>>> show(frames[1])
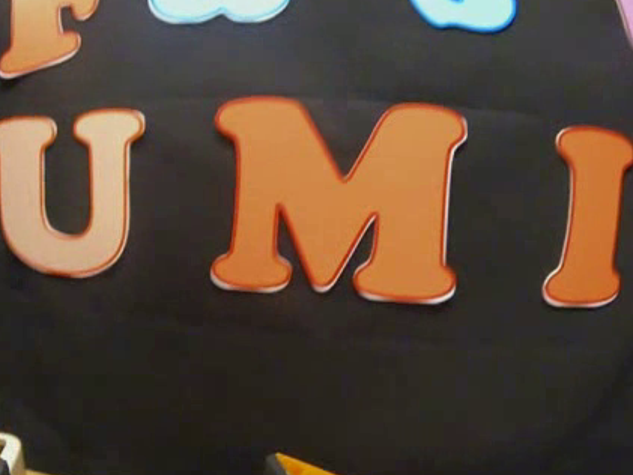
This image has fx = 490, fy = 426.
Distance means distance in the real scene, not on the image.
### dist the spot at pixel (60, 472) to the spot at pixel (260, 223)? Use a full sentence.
The distance separating the spot at pixel (60, 472) and the spot at pixel (260, 223) is roughly 68.7 centimetres.

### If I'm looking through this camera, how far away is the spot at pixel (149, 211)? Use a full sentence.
Seen from the camera, the spot at pixel (149, 211) lies at a depth of 69.3 centimetres.

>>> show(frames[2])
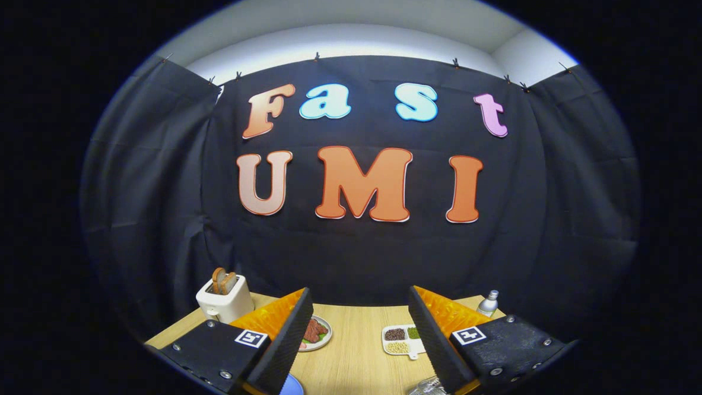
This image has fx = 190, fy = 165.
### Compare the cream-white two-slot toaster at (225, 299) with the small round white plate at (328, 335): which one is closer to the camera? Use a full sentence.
The cream-white two-slot toaster at (225, 299) and the small round white plate at (328, 335) differ in depth, and the closer of them is the cream-white two-slot toaster.

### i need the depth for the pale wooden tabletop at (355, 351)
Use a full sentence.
The depth of the pale wooden tabletop at (355, 351) is 35.6 centimetres.

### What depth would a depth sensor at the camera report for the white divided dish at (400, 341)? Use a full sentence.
From the lens, the white divided dish at (400, 341) is about 38.2 centimetres away.

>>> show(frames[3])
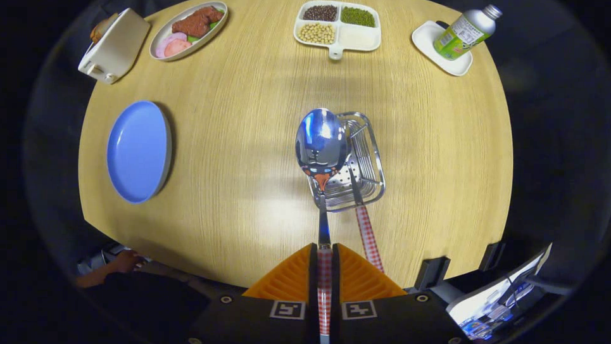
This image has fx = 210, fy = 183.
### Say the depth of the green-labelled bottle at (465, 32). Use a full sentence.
By my estimate, the green-labelled bottle at (465, 32) is 17.5 centimetres from the camera.

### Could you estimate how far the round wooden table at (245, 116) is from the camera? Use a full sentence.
Along the camera's viewing axis, the round wooden table at (245, 116) is 30.2 centimetres out.

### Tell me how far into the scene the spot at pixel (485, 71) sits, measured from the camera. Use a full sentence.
The spot at pixel (485, 71) has a depth from the camera of 25.9 centimetres.

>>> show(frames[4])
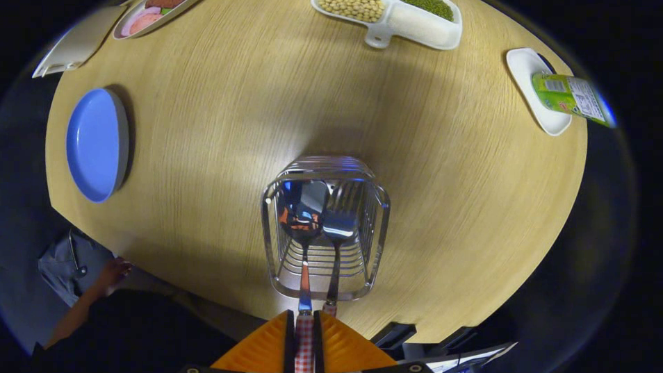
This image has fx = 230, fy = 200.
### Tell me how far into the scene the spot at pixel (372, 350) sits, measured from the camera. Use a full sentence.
The camera is separated from the spot at pixel (372, 350) by 7.8 centimetres.

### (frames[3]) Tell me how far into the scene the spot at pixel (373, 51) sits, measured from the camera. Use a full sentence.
The camera sees the spot at pixel (373, 51) at a depth of 28.1 centimetres.

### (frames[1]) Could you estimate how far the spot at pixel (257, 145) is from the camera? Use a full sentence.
Seen from the camera, the spot at pixel (257, 145) lies at a depth of 67.1 centimetres.

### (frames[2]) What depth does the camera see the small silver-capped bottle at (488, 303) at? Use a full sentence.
Relative to the camera, the small silver-capped bottle at (488, 303) sits at a depth of 33.4 centimetres.

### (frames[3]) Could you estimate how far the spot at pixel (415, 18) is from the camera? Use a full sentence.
From where the picture was taken, the spot at pixel (415, 18) is about 27.3 centimetres away.

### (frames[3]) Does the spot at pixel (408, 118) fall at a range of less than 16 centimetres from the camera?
no

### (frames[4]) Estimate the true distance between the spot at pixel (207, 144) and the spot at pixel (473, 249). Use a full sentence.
A string stretched from the spot at pixel (207, 144) to the spot at pixel (473, 249) would measure 35.3 centimetres.

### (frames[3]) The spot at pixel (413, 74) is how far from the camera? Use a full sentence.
The depth at the spot at pixel (413, 74) is 27.9 centimetres.

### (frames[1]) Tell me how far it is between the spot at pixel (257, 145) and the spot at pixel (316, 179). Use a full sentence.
The distance separating the spot at pixel (257, 145) and the spot at pixel (316, 179) is roughly 9.7 centimetres.

